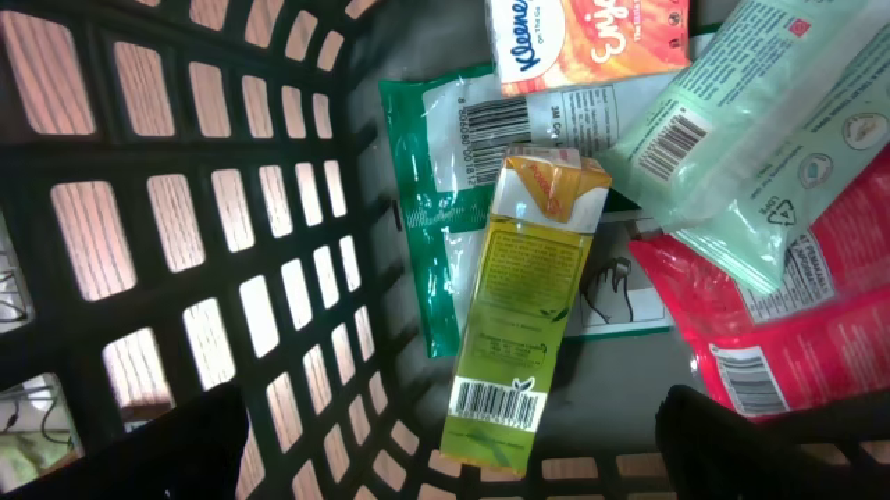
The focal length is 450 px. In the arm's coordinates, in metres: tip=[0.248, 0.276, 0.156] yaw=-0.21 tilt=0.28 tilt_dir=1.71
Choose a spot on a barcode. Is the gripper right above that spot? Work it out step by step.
Barcode: at (748, 381)
Going straight down, the gripper lands at: (465, 300)
Offset right in the picture ≈ 0.123 m
Offset up in the picture ≈ -0.041 m
Picture right, in the arm's axes = (cos(yaw), sin(yaw)) = (cos(-0.21), sin(-0.21)) = (0.978, -0.208)
Picture up, in the arm's axes = (-sin(yaw), cos(yaw)) = (0.208, 0.978)
Move = offset right × picture right + offset up × picture up = 0.123 × (0.978, -0.208) + (-0.041) × (0.208, 0.978) = (0.112, -0.066) m
Goal = tip + move = (0.248, 0.276) + (0.112, -0.066) = (0.360, 0.210) m
Length of the move = √(0.112² + (-0.066)²) = 0.130 m
Lined up (within 0.02 m)? 0.130 ≥ 0.02, so no
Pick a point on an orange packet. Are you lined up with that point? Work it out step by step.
Orange packet: at (566, 42)
Going straight down, the gripper lands at: (465, 300)
Offset right in the picture ≈ 0.034 m
Offset up in the picture ≈ 0.095 m
Picture right, in the arm's axes = (cos(yaw), sin(yaw)) = (cos(-0.21), sin(-0.21)) = (0.978, -0.208)
Picture up, in the arm's axes = (-sin(yaw), cos(yaw)) = (0.208, 0.978)
Move = offset right × picture right + offset up × picture up = 0.034 × (0.978, -0.208) + 0.095 × (0.208, 0.978) = (0.053, 0.086) m
Goal = tip + move = (0.248, 0.276) + (0.053, 0.086) = (0.301, 0.362) m
Length of the move = √(0.053² + 0.086²) = 0.101 m
Lined up (within 0.02 m)? 0.101 ≥ 0.02, so no
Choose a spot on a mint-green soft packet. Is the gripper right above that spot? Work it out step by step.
Mint-green soft packet: at (725, 115)
Going straight down, the gripper lands at: (465, 300)
Offset right in the picture ≈ 0.093 m
Offset up in the picture ≈ 0.070 m
Picture right, in the arm's axes = (cos(yaw), sin(yaw)) = (cos(-0.21), sin(-0.21)) = (0.978, -0.208)
Picture up, in the arm's axes = (-sin(yaw), cos(yaw)) = (0.208, 0.978)
Move = offset right × picture right + offset up × picture up = 0.093 × (0.978, -0.208) + 0.070 × (0.208, 0.978) = (0.106, 0.049) m
Goal = tip + move = (0.248, 0.276) + (0.106, 0.049) = (0.354, 0.325) m
Length of the move = √(0.106² + 0.049²) = 0.117 m
Lined up (within 0.02 m)? 0.117 ≥ 0.02, so no
